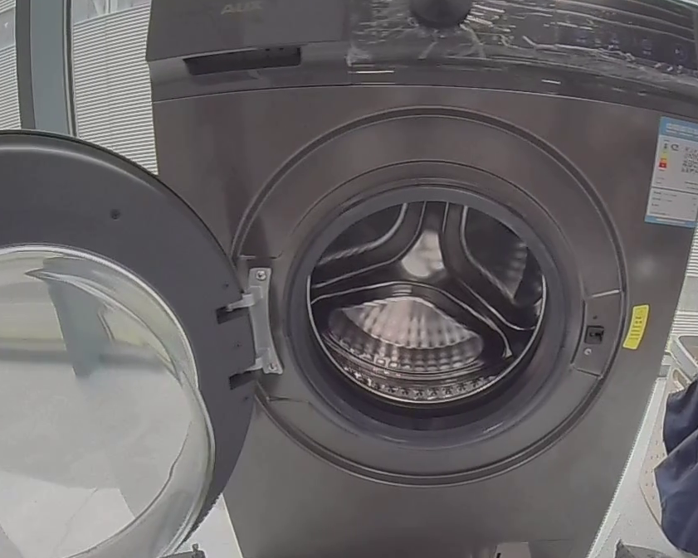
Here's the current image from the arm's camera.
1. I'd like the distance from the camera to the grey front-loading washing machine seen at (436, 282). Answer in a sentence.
The depth of the grey front-loading washing machine seen at (436, 282) is 75.0 cm.
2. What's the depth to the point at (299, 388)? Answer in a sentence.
The distance from the camera to the point at (299, 388) is 52.3 cm.
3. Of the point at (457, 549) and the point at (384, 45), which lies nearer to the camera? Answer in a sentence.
Depth-wise, of the point at (457, 549) and the point at (384, 45), the nearer is the point at (384, 45).
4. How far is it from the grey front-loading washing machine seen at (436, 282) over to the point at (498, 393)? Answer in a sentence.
From the grey front-loading washing machine seen at (436, 282) to the point at (498, 393) it is 26.7 cm.
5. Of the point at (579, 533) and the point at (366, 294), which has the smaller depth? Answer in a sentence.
In the comparison between the point at (579, 533) and the point at (366, 294), the closer to the camera is the point at (579, 533).
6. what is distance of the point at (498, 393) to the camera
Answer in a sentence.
The camera sees the point at (498, 393) at a depth of 52.9 cm.
